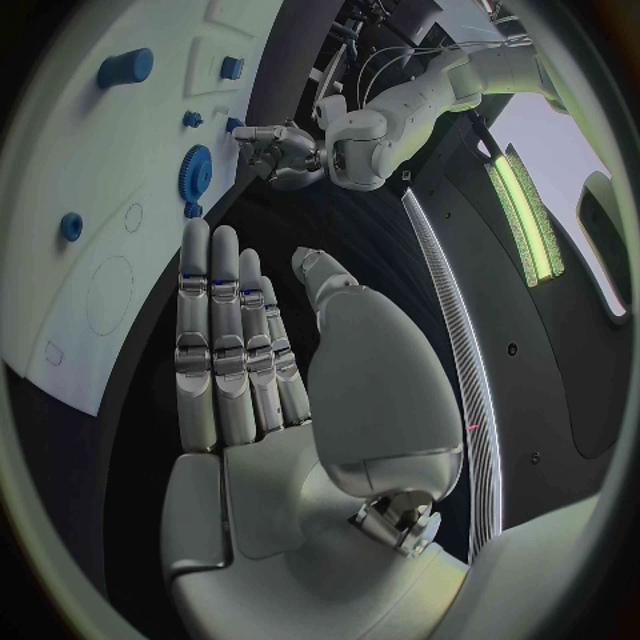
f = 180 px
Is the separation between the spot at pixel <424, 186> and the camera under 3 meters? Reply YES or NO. YES.
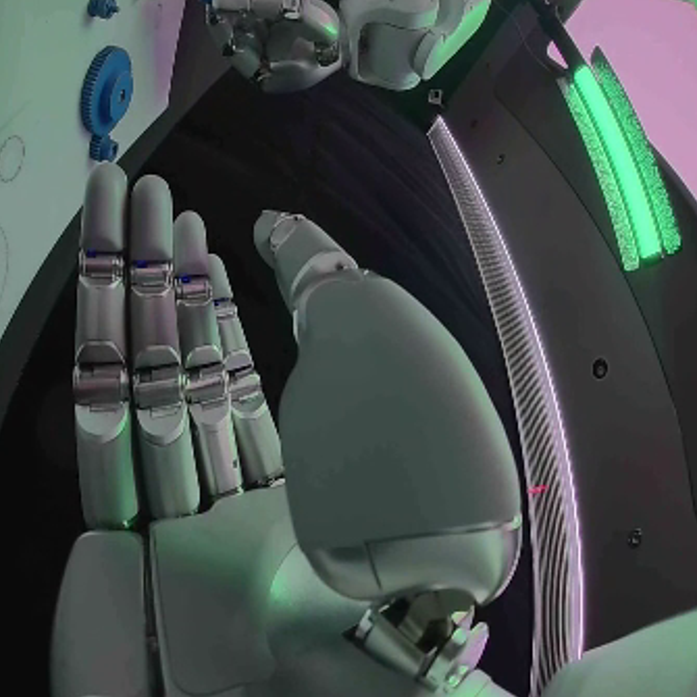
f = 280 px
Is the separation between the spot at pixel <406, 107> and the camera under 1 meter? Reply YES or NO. NO.
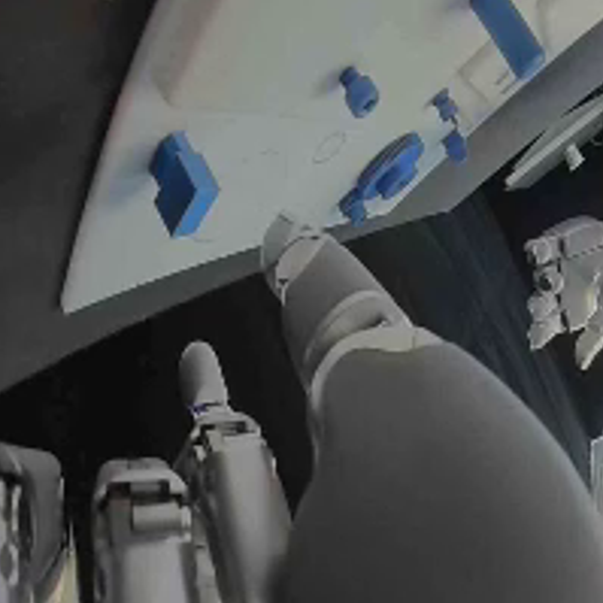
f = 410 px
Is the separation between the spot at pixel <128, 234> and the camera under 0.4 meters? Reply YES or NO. YES.
